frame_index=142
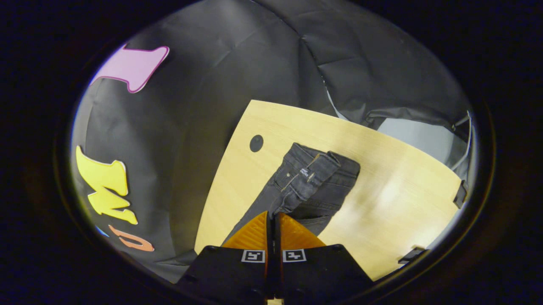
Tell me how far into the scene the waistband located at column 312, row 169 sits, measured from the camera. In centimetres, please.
15.5cm, roughly.
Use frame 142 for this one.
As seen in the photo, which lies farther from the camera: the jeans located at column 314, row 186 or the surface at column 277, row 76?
The surface at column 277, row 76 is the farther one.
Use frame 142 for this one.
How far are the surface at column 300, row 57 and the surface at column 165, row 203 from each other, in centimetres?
83.0cm
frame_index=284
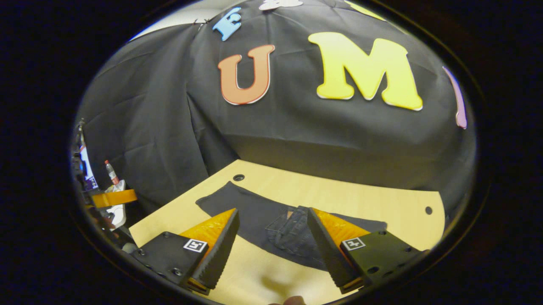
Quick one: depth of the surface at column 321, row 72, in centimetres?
Roughly 35.8cm from the viewpoint.
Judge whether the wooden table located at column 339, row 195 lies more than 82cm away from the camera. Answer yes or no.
no
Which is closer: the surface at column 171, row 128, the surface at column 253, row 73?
The surface at column 253, row 73 is nearer.
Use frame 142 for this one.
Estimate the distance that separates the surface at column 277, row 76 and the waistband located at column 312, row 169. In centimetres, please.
It's about 44.1cm.
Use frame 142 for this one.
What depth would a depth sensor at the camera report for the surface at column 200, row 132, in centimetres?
38.5cm from the camera.
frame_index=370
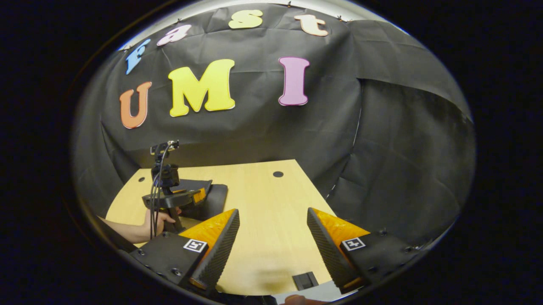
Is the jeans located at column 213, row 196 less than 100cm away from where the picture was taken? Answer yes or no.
yes
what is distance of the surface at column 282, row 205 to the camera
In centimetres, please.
Around 48.8cm.
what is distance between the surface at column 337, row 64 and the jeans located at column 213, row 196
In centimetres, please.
That's roughly 102.7cm.
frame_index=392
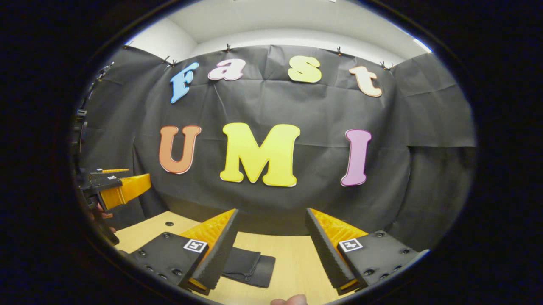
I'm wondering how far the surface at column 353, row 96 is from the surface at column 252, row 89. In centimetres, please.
I'd say 58.2cm.
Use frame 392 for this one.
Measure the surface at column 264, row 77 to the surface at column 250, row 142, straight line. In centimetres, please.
Approximately 46.2cm.
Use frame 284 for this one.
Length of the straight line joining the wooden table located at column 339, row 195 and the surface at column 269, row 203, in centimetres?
I get 25.6cm.
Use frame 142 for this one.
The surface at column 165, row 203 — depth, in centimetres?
That's 35.8cm.
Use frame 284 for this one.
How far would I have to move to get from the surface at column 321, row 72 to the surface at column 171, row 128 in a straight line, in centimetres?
Around 88.9cm.
